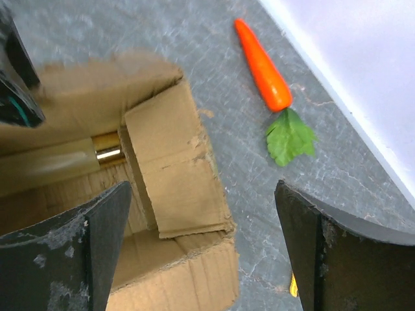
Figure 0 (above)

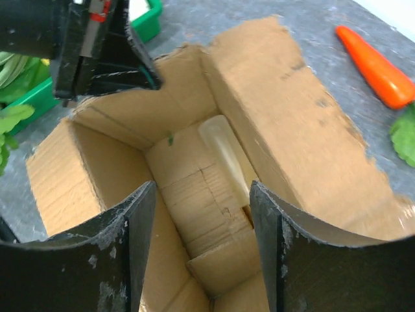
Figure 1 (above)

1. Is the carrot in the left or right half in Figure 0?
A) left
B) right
B
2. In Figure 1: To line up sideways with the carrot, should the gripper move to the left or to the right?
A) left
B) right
B
